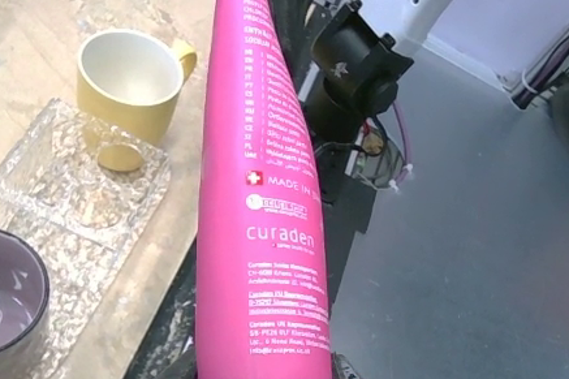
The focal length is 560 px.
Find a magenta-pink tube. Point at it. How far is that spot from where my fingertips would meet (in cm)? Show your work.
Where the fingertips would meet: at (269, 361), depth ≈ 14.8 cm
Magenta-pink tube: at (261, 311), depth ≈ 10.8 cm
Ahead = object depth - fingertip depth = 10.8 - 14.8 = -4.0 cm
Right of the fingertips ≈ 0.0 cm
Down from the fingertips ≈ -1.6 cm
Straight-line distance = sqrt(ahead^2 + right^2 + down^2) = sqrt((-4.0)^2 + 0.0^2 + (-1.6)^2) = 4.3 cm
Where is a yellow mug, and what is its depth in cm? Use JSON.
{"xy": [134, 70], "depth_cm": 48.5}
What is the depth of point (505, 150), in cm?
75.3
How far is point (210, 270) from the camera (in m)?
0.116
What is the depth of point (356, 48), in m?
0.507
